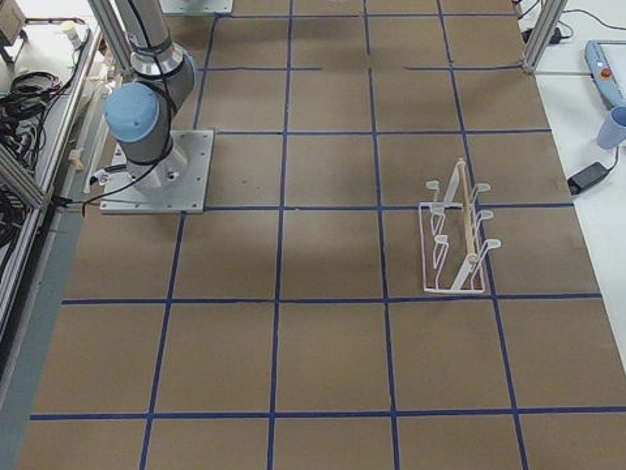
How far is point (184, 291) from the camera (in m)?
1.078
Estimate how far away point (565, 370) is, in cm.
98.3
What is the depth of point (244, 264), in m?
1.111
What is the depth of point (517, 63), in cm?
141.8
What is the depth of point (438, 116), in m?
1.328
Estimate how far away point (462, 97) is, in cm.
136.3
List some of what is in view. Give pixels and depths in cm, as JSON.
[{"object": "black power adapter", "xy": [579, 180], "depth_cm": 128.5}, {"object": "blue cup on desk", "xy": [620, 122], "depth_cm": 130.4}, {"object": "white wire cup rack", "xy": [453, 248], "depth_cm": 111.8}]
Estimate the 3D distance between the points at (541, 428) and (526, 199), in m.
0.535
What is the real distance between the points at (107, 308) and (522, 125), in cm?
113.6
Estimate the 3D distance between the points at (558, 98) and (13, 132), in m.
2.160
